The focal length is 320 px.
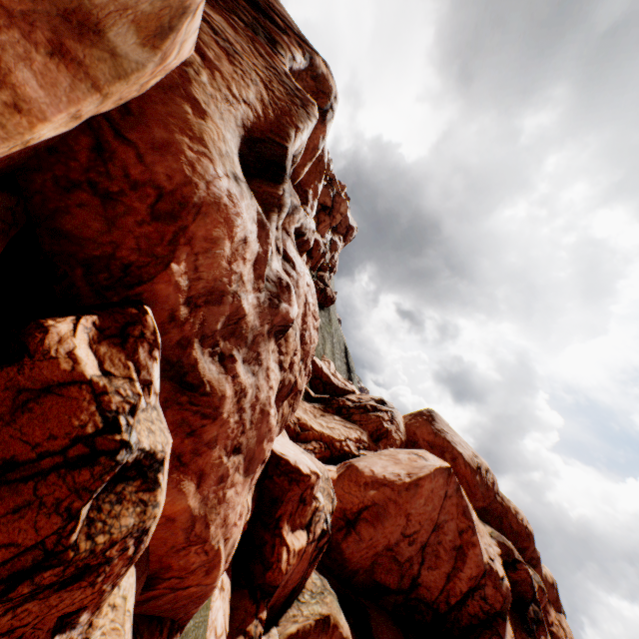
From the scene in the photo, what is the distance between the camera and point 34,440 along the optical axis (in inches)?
86.0

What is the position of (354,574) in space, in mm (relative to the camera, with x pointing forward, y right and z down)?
(22906, 2541, 18289)

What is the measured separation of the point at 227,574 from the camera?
10945 mm

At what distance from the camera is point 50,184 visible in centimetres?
244

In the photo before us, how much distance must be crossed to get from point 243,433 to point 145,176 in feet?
12.9

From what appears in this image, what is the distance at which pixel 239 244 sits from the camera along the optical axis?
3766 millimetres

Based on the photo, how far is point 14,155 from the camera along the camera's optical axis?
2029 mm

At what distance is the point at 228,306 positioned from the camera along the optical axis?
13.1ft

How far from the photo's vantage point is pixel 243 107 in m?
3.86

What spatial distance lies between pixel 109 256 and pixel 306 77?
19.5 ft

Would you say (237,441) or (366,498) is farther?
(366,498)

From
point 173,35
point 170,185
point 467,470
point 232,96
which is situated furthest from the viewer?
point 467,470

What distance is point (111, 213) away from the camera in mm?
2664

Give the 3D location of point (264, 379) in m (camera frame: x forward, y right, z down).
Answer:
(5.49, -0.95, 1.04)

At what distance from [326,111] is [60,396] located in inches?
299

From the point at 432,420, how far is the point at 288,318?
136ft

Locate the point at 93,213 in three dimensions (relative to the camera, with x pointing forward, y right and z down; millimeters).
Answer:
(2617, -1852, -871)

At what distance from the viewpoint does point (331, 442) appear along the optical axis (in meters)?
34.4

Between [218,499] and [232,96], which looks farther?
[218,499]

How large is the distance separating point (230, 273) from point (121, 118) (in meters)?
1.72

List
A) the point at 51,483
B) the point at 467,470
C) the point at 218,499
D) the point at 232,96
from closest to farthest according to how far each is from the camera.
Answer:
1. the point at 51,483
2. the point at 232,96
3. the point at 218,499
4. the point at 467,470

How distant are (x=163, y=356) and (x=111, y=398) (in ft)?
3.18

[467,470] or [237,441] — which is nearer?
[237,441]
